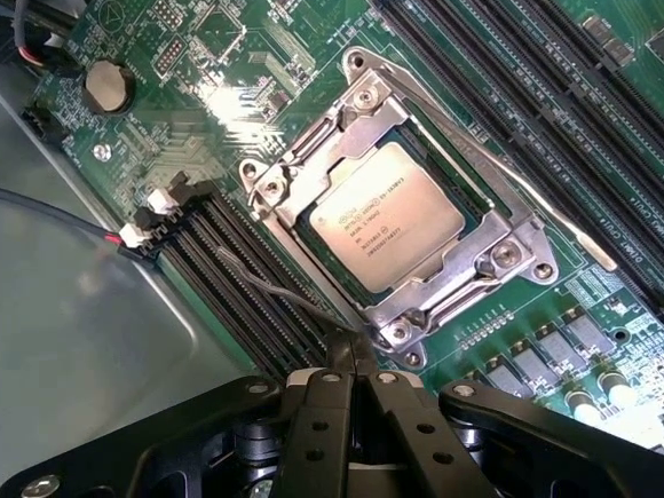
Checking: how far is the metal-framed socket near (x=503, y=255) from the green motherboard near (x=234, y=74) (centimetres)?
12 centimetres
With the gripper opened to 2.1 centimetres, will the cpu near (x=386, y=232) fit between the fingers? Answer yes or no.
no
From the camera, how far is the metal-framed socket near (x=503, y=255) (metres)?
0.15 metres
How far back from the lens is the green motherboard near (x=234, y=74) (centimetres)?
17 centimetres
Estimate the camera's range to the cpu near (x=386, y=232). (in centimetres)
16 centimetres
